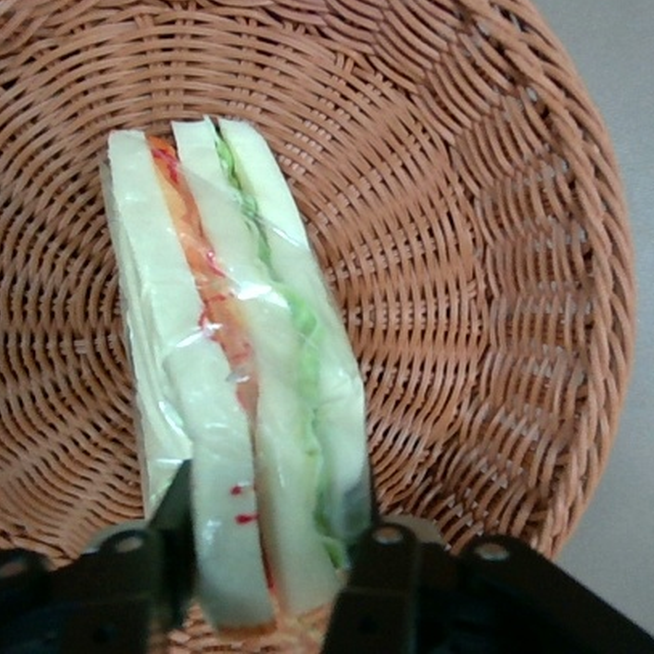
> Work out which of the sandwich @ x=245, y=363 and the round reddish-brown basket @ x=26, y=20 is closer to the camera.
the sandwich
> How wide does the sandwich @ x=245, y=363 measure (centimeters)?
5.2 centimetres
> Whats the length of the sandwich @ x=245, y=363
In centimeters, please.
13.4 centimetres
